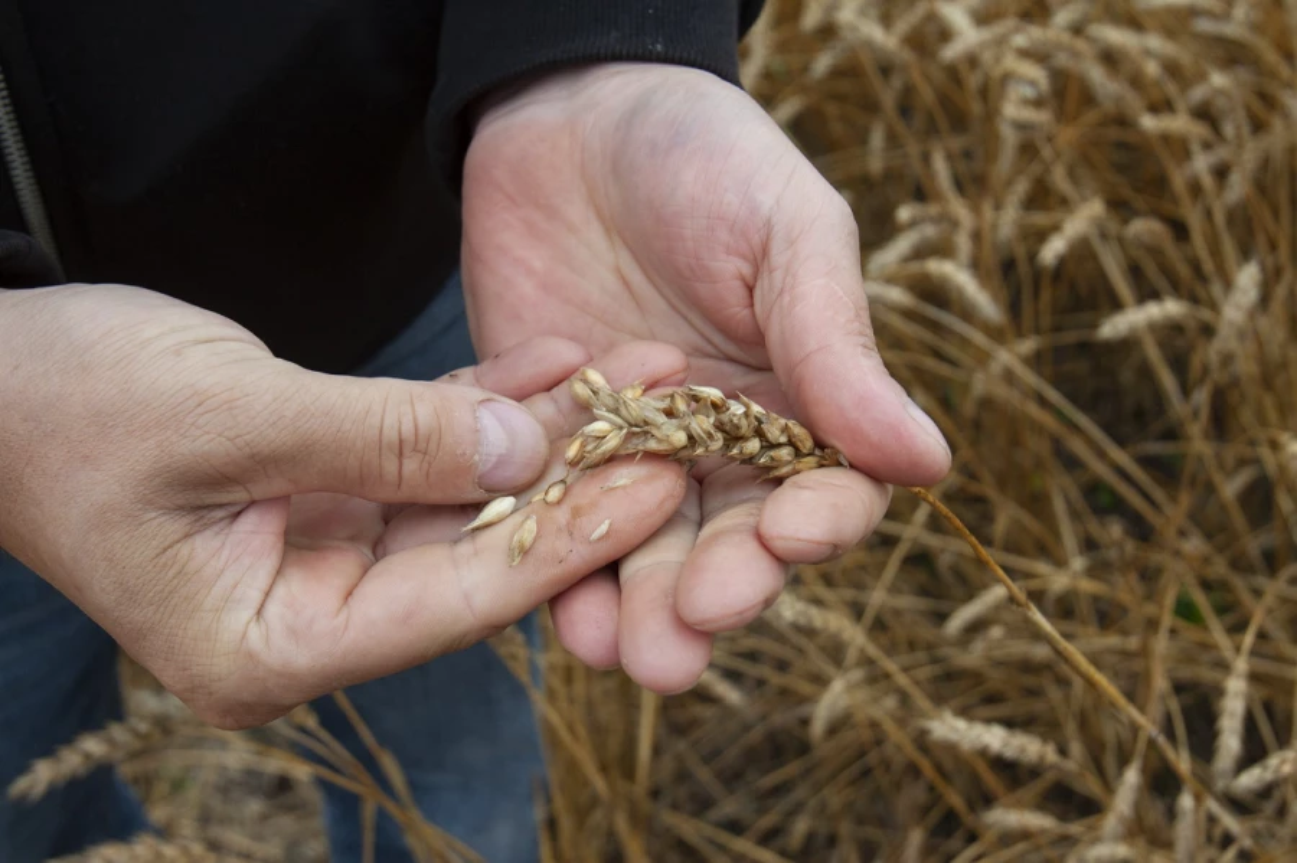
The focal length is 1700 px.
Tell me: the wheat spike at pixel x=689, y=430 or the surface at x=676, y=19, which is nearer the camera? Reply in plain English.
The closer one is the wheat spike at pixel x=689, y=430.

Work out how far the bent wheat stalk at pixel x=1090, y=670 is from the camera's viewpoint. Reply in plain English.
Estimated at 418 mm.

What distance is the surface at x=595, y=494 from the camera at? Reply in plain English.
422 mm from the camera.

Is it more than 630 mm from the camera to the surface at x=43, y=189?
nope

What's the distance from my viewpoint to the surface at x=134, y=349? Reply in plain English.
396 mm.

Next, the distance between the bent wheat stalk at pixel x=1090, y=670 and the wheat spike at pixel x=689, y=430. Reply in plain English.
Close to 115 mm.

